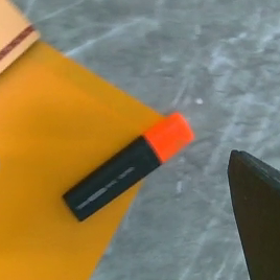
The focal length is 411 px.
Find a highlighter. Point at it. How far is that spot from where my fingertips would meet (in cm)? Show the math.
Where the fingertips would meet: at (110, 157), depth ≈ 14.9 cm
Highlighter: at (129, 166), depth ≈ 29.2 cm
Ahead = object depth - fingertip depth = 29.2 - 14.9 = 14.3 cm
Right of the fingertips ≈ 0.7 cm
Down from the fingertips ≈ 2.3 cm
Distance = sqrt(ahead^2 + right^2 + down^2) = sqrt(14.3^2 + 0.7^2 + 2.3^2) = 14.5 cm
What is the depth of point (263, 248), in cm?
11.0
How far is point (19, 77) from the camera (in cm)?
27.8
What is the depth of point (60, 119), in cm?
28.9
